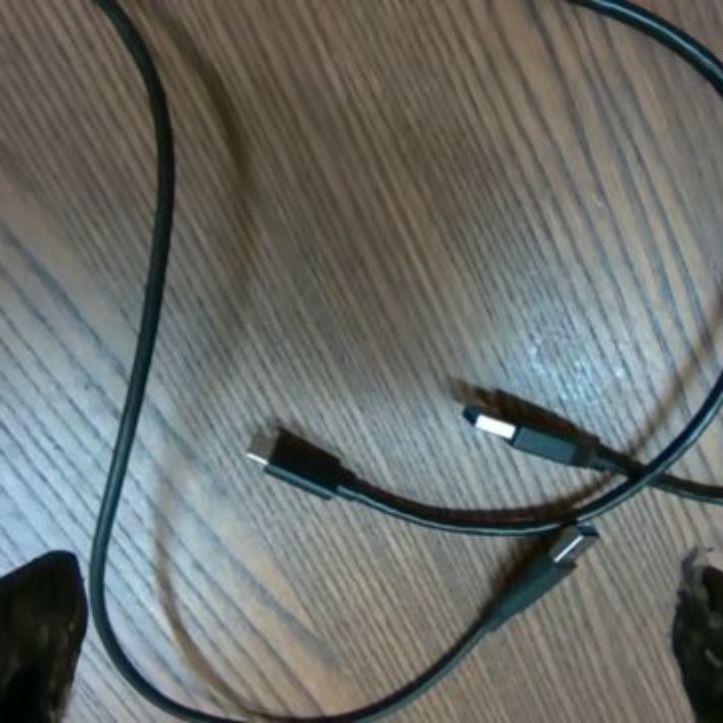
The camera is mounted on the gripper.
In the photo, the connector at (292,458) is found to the left of the gripper.
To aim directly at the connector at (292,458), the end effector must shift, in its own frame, down.
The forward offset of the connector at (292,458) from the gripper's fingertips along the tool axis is 9.3 cm.
